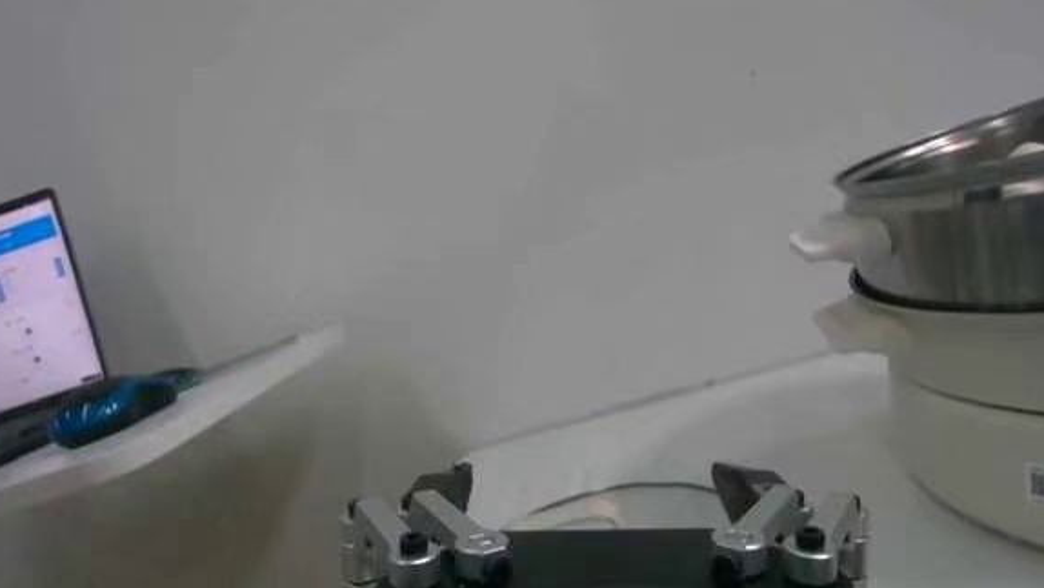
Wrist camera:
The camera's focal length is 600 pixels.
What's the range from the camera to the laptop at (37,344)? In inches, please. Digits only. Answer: 28.0
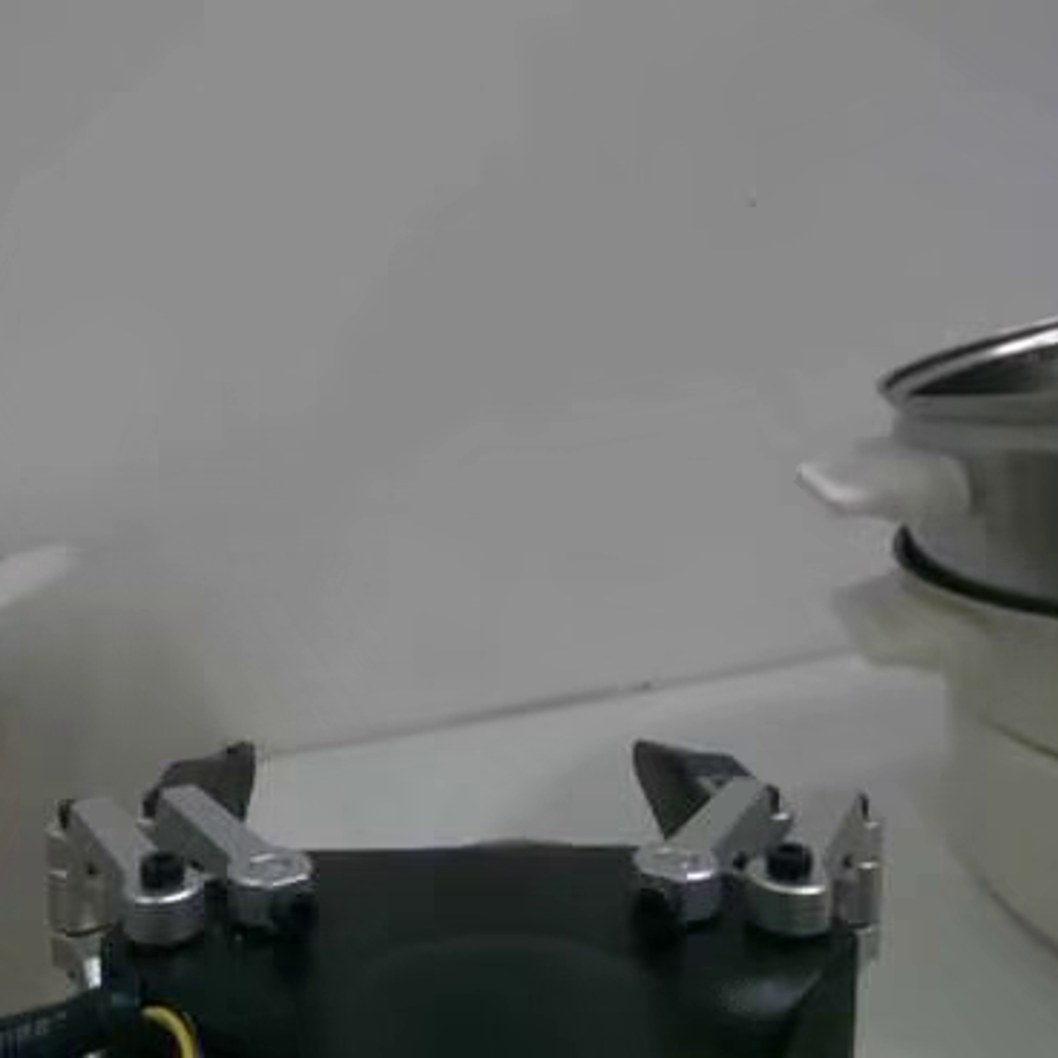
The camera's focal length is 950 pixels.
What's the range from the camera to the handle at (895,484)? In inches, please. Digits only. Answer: 13.5
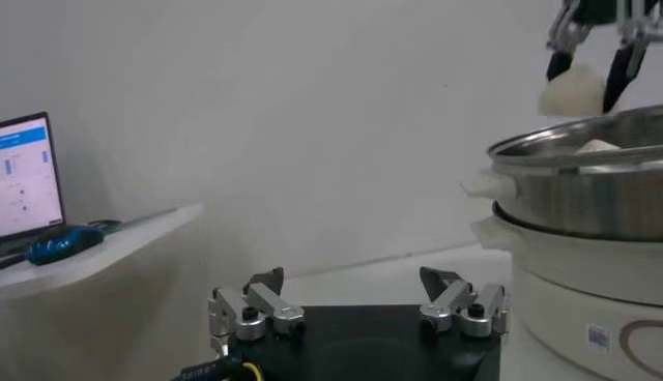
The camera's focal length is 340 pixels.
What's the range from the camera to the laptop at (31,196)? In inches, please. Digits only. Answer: 27.6
